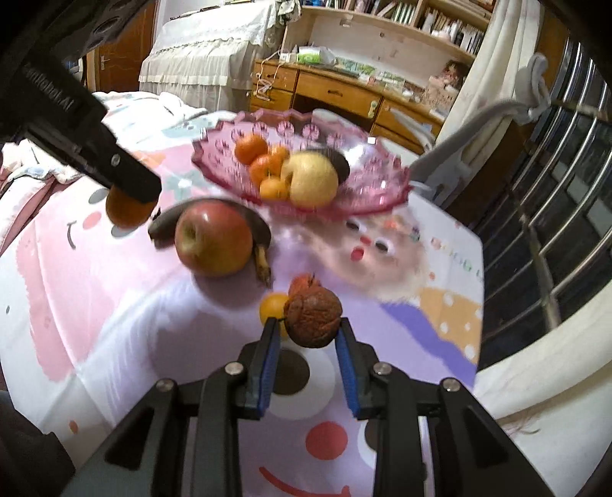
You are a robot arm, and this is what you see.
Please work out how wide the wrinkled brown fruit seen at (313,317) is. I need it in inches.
Close to 1.1 in.
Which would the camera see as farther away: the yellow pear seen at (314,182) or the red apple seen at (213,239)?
That would be the yellow pear.
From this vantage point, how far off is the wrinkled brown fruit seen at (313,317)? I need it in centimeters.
10.7 cm from the camera.
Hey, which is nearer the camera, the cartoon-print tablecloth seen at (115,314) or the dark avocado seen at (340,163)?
It's the cartoon-print tablecloth.
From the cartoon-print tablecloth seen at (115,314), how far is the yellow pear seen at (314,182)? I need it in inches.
Around 9.4 in, point to point.
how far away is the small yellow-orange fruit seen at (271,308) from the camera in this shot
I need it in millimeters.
The depth is 174 mm.
